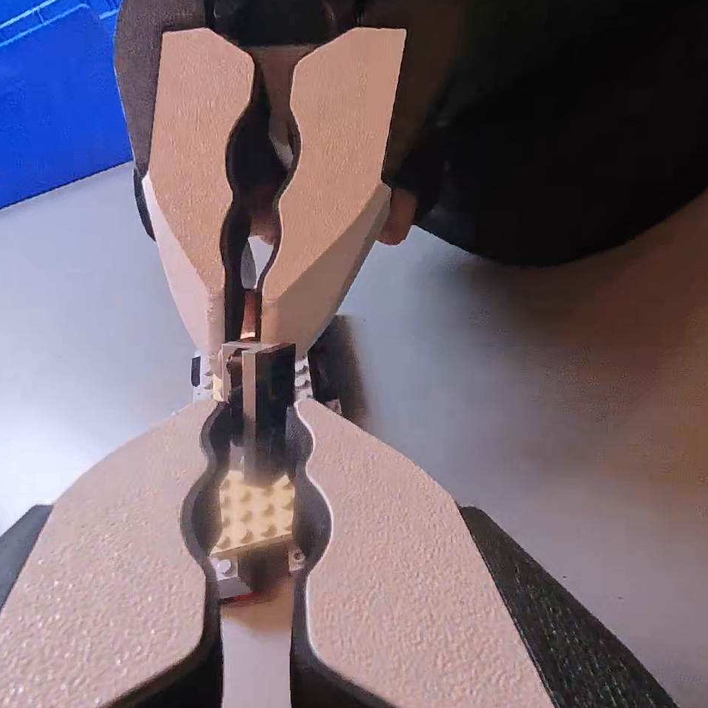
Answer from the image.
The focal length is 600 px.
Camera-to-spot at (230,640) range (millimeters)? 184 mm
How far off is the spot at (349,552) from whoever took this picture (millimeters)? 84 mm
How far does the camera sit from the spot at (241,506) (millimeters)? 196 mm
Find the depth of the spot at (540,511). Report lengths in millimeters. 194 mm
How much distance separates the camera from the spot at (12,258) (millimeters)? 426 mm
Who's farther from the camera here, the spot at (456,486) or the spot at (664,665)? The spot at (456,486)
